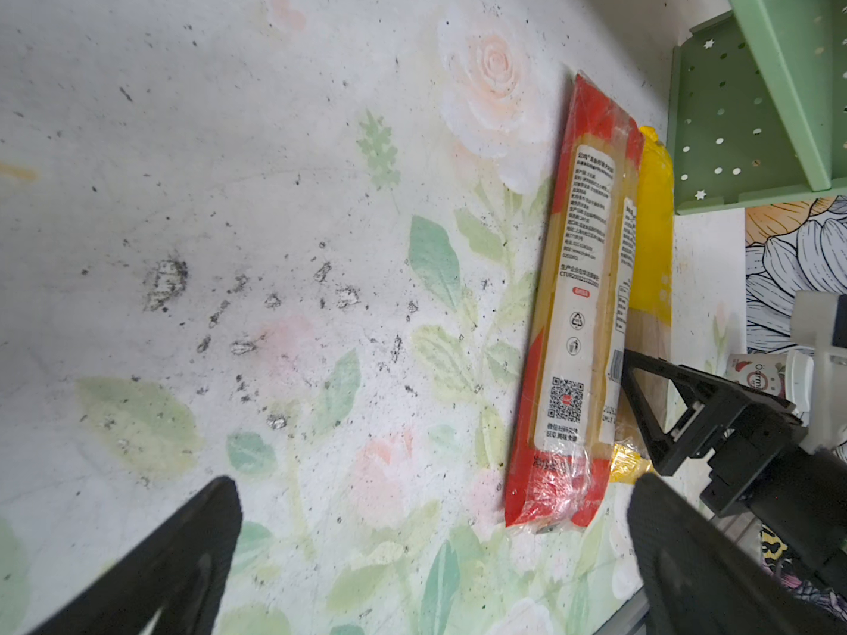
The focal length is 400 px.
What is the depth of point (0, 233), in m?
0.116
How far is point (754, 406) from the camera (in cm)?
23.5
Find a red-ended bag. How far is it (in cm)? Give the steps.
Pixel: (578, 311)
Endpoints: (550, 525), (617, 105)
Apparent size = √((617 - 550)² + (525 - 105)²) = 425 px
Physical size ≈ 27.5 cm
Depth = focal length · physical size / apparent size = 400 · 27.5 / 425 = 25.9 cm
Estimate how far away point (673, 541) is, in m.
0.082
